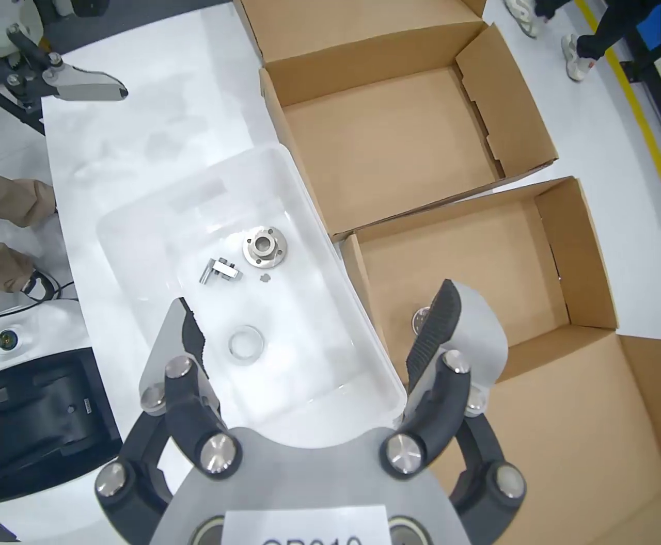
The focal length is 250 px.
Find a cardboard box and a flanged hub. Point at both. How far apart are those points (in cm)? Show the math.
Cardboard box: at (465, 243), depth ≈ 35.4 cm
Flanged hub: at (266, 249), depth ≈ 32.9 cm
Gap in the image plane ≈ 27.9 cm
Depth gap = 35.4 − 32.9 = 2.5 cm
Distance = √(gap in the image plane² + depth gap²) = √(27.9² + 2.5²) = 28.0 cm
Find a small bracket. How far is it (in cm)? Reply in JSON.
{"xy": [221, 270], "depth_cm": 31.8}
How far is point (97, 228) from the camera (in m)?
0.238
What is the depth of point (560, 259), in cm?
34.8
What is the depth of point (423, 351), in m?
0.090
